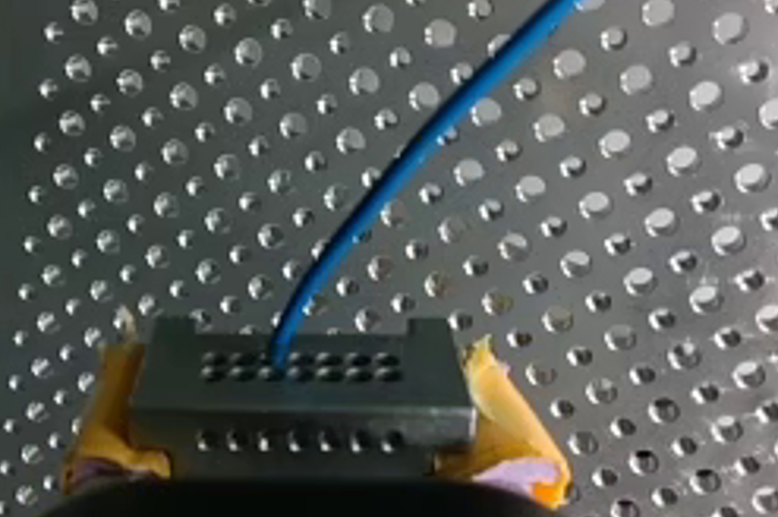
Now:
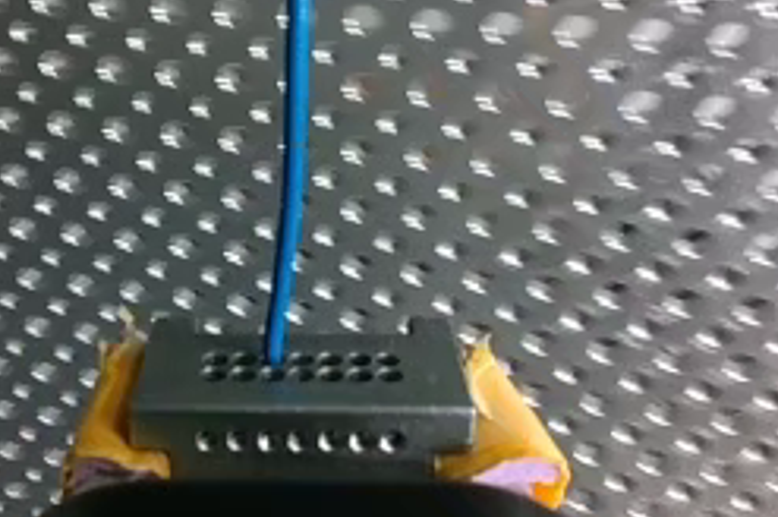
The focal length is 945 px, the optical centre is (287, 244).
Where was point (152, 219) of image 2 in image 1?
hidden
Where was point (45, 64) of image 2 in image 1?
[196, 267]
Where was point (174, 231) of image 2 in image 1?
hidden
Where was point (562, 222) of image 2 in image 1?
[631, 503]
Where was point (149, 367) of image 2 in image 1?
on the gripper
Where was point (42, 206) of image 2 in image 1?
hidden
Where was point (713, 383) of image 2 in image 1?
out of view
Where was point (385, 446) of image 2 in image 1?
moved
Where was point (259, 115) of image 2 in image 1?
hidden
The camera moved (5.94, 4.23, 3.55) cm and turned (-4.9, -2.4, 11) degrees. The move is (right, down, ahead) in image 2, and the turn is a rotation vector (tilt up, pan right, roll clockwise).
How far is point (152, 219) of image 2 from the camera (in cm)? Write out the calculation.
Match in image 1: hidden, so can't triangulate
Depth ≈ 32.6 cm
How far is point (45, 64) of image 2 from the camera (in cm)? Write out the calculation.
Match in image 1: (196, 267)
Lens distortion: small
Corrected for the turn = (196, 267) rotated by (4.9, 2.4, -11) degrees = (234, 200)
Disparity in x = 234 - 45 = 189 px
Pixels from centre = 234 - 287 = -53 px
Depth = (focal length · move right - pixels from centre · move ahead) / disparity = (945 · 5.94 - (-53) · 3.55) / 189 = (5613.3 - (-188.15)) / 189 = 5801.45 / 189 = 30.7 cm
